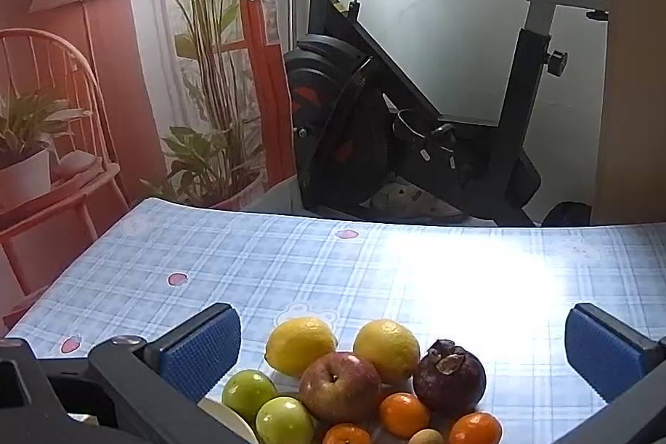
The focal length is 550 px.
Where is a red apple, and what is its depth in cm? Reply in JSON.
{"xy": [337, 386], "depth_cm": 40.0}
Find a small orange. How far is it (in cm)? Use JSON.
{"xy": [478, 432], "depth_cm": 37.6}
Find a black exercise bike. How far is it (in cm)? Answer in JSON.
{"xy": [365, 123], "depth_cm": 138.7}
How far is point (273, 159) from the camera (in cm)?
139.5
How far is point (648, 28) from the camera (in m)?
0.616
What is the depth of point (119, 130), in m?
1.028
